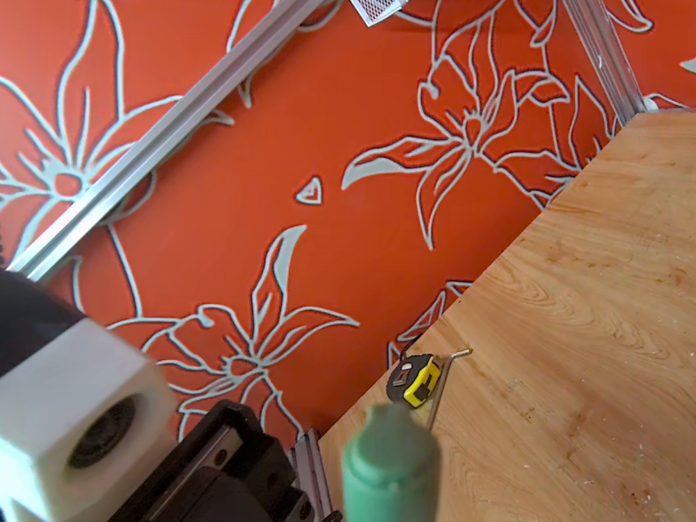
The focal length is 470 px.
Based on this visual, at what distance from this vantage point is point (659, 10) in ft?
1.943

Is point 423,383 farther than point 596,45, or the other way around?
point 596,45

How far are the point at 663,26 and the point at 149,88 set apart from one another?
0.674 metres

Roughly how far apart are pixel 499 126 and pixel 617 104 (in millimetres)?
220

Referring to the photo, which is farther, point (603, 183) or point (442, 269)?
point (442, 269)

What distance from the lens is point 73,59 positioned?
24.12 inches

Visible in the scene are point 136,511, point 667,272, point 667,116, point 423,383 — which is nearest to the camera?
point 136,511

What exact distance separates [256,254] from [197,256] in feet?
0.245

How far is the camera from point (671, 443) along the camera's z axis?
329mm

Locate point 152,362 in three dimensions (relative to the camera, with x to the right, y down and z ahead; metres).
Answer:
(-0.045, 0.023, 0.119)

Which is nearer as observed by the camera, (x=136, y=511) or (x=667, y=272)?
(x=136, y=511)

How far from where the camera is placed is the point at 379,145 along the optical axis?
691 mm

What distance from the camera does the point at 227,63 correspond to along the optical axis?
61.6 centimetres

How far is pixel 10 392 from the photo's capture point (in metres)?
0.109

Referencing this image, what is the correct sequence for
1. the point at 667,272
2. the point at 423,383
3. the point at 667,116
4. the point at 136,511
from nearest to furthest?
1. the point at 136,511
2. the point at 667,272
3. the point at 423,383
4. the point at 667,116

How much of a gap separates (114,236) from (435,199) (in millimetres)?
434

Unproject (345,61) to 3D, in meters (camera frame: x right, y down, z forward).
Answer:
(0.004, -0.248, 0.660)

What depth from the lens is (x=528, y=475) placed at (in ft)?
1.342

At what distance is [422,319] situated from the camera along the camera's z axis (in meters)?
0.766

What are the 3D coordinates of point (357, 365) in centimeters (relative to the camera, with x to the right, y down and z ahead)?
(2.0, 16.1, 76.1)

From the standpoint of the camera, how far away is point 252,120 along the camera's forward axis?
65.6 centimetres

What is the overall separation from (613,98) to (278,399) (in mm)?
715

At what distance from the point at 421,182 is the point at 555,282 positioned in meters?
0.253
